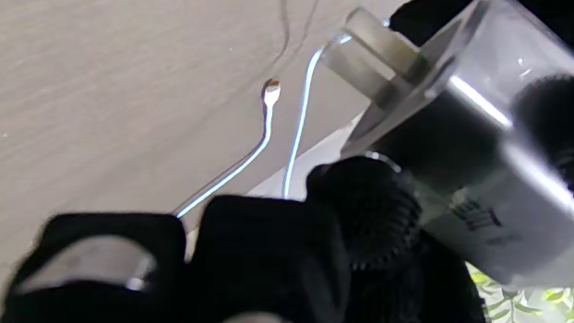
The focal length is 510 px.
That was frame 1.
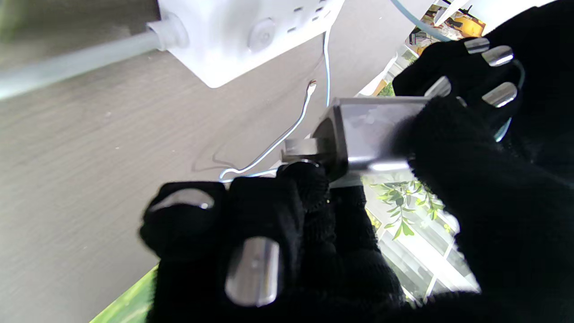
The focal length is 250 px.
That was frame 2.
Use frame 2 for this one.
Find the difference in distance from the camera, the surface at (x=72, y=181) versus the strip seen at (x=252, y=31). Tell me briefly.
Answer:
Estimated 0.9 inches.
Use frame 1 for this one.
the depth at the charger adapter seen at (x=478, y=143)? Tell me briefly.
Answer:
Close to 3.5 inches.
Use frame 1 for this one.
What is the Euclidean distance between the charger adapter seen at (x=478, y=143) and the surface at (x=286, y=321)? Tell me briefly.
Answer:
2.0 inches
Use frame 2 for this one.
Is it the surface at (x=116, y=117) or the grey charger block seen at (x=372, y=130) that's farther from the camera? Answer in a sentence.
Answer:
The surface at (x=116, y=117) is the more distant one.
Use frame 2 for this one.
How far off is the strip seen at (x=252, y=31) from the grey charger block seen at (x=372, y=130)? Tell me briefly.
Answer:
Roughly 2.9 inches.
